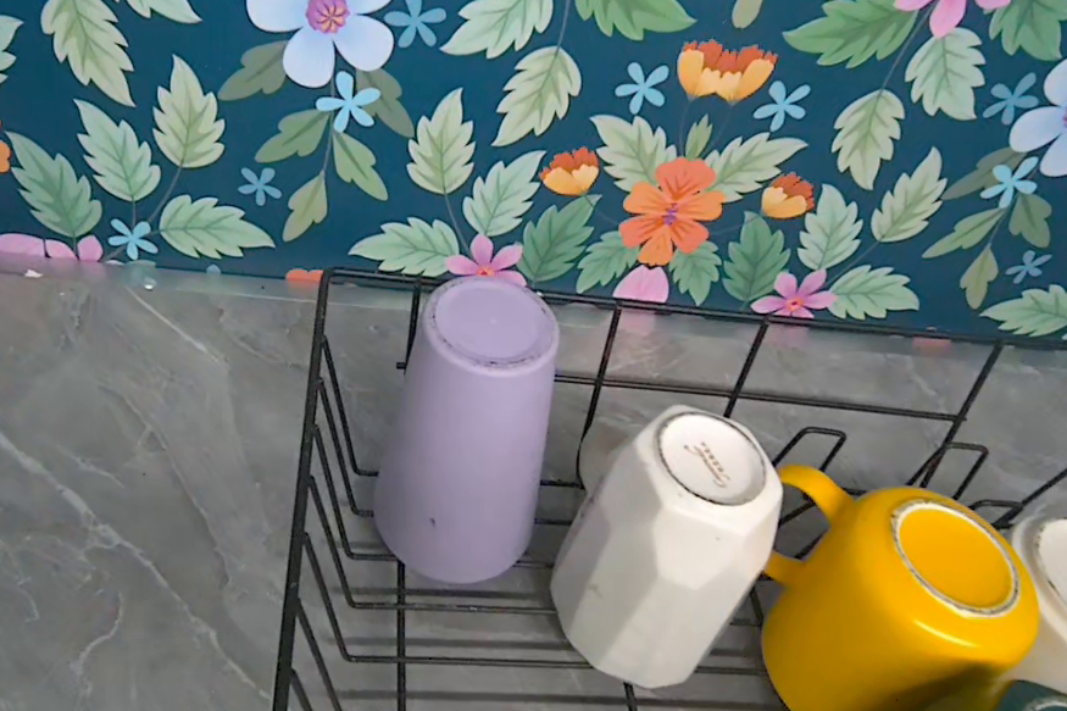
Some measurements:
### For a 12cm opening, is the lilac tumbler @ [471, 433] narrow enough? True or false?
True

### How wide does the hand have to open to take the white mug @ [673, 529]?
8.2cm

### What does the lilac tumbler @ [471, 433] measure lengthwise?
14.5cm

### How long is the white mug @ [673, 529] please?
12.6cm

### Camera distance of the yellow mug @ [910, 611]?
32.3cm

### What is the direct line distance between the white mug @ [673, 529] and the lilac tumbler @ [471, 433]?
9.1cm

